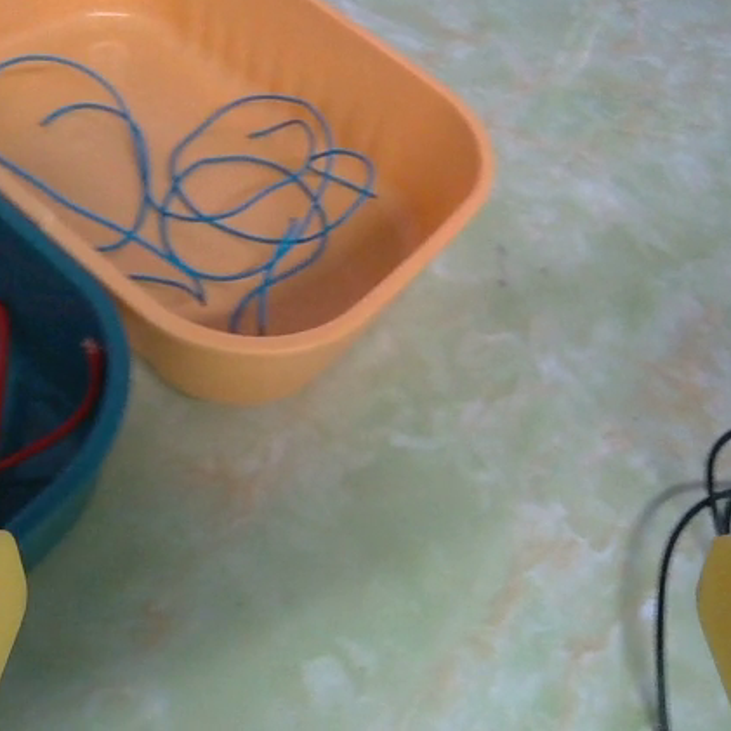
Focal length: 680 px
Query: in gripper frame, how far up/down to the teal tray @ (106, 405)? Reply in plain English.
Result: It's 35 millimetres down.
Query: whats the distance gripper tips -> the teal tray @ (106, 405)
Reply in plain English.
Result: The teal tray @ (106, 405) is 106 millimetres away.
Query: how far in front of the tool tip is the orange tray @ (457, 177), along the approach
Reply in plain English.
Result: Still 201 millimetres.
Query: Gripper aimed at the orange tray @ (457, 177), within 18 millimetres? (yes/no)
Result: no
